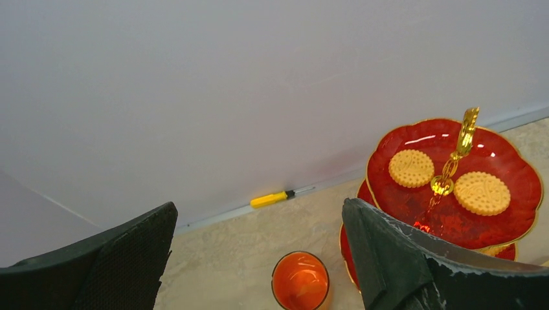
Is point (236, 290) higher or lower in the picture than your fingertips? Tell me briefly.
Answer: Point (236, 290) is lower in the picture.
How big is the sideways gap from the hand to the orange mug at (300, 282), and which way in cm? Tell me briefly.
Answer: 4.4 cm to the right.
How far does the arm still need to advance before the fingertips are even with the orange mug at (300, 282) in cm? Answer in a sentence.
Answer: I'd say 7.9 cm.
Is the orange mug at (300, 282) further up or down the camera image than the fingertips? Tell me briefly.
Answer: In the camera image, the orange mug at (300, 282) appears further down.
